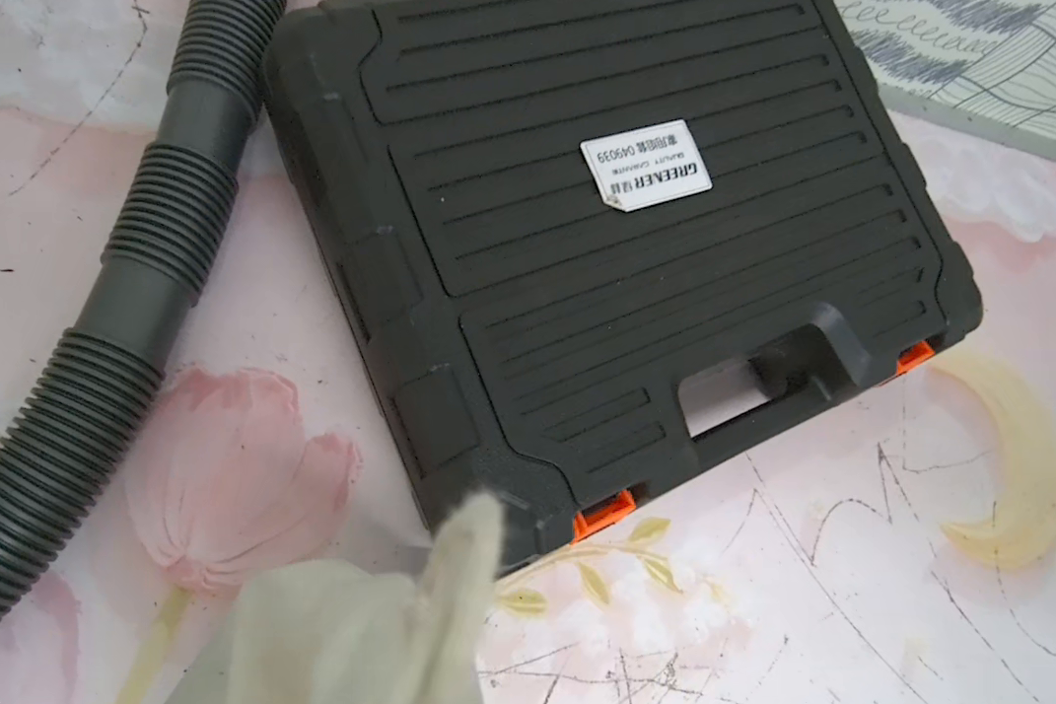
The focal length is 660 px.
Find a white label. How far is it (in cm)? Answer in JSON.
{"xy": [648, 167], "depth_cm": 35.5}
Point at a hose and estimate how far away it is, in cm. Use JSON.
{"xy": [83, 404], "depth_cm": 28.9}
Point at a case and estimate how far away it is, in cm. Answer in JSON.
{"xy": [536, 310], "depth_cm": 31.8}
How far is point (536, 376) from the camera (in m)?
0.309
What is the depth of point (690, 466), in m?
0.329
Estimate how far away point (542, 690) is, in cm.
35.7
